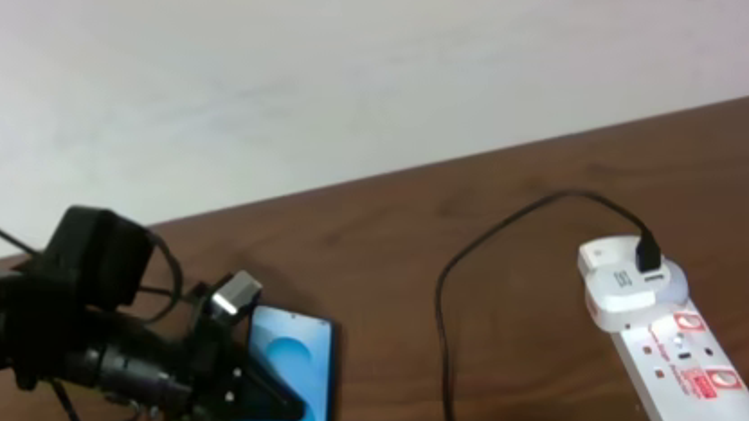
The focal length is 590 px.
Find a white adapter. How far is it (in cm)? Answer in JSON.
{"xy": [699, 403], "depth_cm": 39.3}
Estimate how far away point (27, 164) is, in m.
0.69
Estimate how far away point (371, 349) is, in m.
0.53
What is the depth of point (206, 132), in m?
0.66
